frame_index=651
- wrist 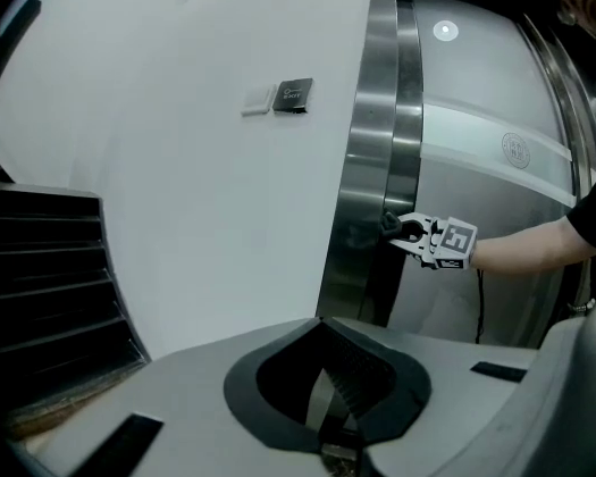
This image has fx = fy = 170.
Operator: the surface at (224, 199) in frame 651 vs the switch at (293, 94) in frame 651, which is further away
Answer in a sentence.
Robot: Between the surface at (224, 199) in frame 651 and the switch at (293, 94) in frame 651, the one lying at greater depth is the surface at (224, 199) in frame 651.
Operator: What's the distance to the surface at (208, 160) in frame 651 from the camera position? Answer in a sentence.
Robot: The surface at (208, 160) in frame 651 is at a depth of 425 mm.
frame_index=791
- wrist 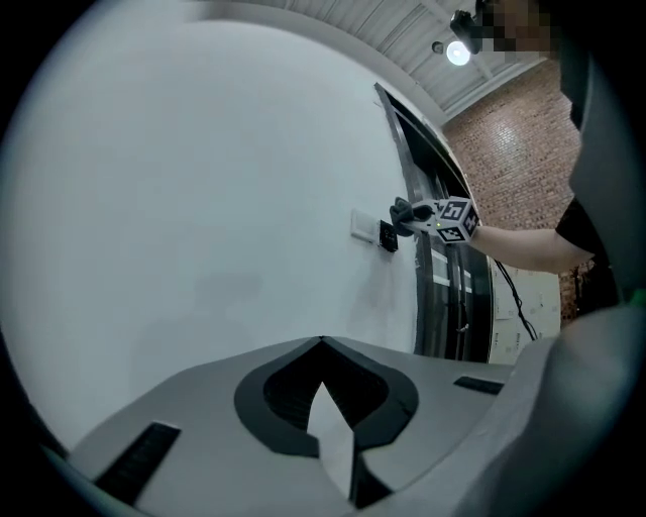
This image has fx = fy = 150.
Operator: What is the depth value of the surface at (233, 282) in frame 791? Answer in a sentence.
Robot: The scene depth at the surface at (233, 282) in frame 791 is 247 mm.
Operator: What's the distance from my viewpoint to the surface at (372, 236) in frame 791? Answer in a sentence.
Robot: The distance from the camera to the surface at (372, 236) in frame 791 comes out to 417 mm.
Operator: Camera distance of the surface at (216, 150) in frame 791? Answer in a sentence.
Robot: The range from the camera to the surface at (216, 150) in frame 791 is 275 mm.
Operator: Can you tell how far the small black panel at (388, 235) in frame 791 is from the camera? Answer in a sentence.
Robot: Along the camera's viewing axis, the small black panel at (388, 235) in frame 791 is 446 mm out.
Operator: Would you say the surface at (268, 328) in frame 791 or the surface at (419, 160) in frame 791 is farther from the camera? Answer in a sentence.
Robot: Of the pair the surface at (268, 328) in frame 791 and the surface at (419, 160) in frame 791, the one farther out is the surface at (419, 160) in frame 791.
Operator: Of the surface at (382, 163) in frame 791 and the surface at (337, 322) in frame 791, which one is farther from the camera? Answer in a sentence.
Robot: Between the surface at (337, 322) in frame 791 and the surface at (382, 163) in frame 791, the one lying at greater depth is the surface at (382, 163) in frame 791.
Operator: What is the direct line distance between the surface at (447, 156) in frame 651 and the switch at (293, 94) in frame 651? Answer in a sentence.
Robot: Between the surface at (447, 156) in frame 651 and the switch at (293, 94) in frame 651, the distance is 436 mm.
